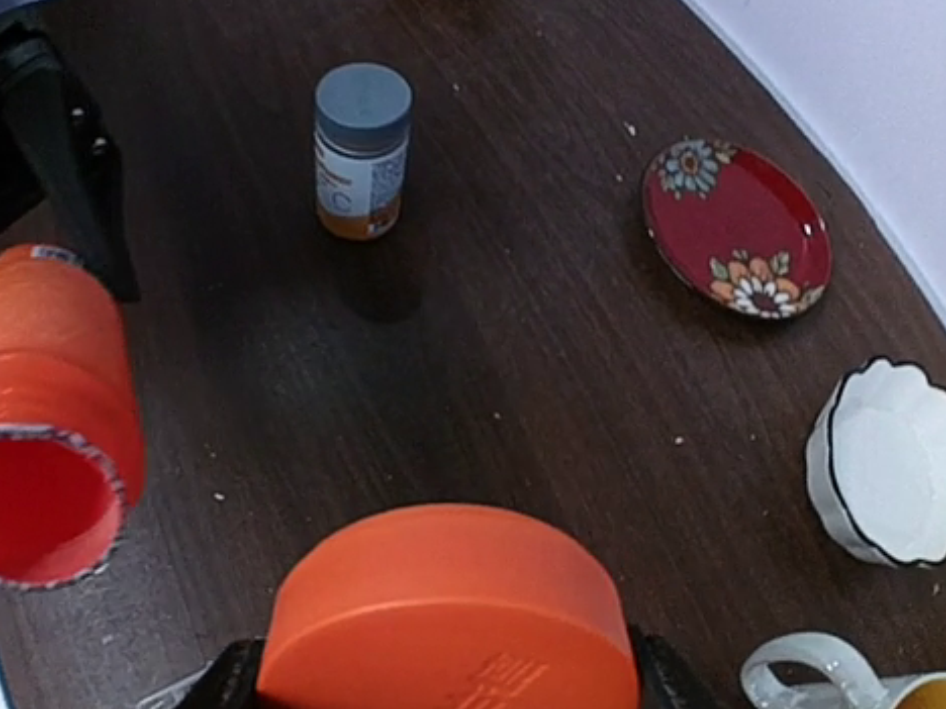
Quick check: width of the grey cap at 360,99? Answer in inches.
~2.0 inches
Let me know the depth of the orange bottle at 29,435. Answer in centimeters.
~10.8 centimeters
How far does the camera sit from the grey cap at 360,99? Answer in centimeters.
~35.1 centimeters
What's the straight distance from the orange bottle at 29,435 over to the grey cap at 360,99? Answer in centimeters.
~27.9 centimeters
